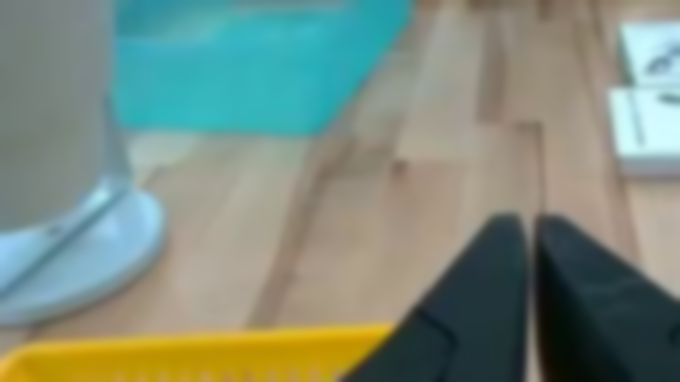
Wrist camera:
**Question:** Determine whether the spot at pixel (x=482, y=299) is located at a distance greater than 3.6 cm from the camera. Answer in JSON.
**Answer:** {"value": true}

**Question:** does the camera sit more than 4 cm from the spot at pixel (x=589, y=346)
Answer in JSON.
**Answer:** {"value": true}

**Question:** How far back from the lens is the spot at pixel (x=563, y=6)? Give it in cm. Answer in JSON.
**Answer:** {"value_cm": 47.4}

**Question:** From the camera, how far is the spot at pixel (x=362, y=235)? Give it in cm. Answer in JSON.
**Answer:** {"value_cm": 33.0}

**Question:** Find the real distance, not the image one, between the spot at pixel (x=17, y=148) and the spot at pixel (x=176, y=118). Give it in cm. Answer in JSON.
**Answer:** {"value_cm": 12.0}

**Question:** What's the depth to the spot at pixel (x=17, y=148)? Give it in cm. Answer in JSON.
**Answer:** {"value_cm": 32.2}

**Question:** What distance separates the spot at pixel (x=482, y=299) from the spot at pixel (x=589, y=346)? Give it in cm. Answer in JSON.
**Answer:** {"value_cm": 1.1}

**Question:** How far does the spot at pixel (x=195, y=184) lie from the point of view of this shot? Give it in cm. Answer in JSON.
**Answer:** {"value_cm": 38.1}

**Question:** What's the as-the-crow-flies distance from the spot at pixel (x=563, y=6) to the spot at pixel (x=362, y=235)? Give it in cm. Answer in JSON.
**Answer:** {"value_cm": 24.2}

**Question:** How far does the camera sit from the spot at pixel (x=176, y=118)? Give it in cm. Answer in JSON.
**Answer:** {"value_cm": 43.3}

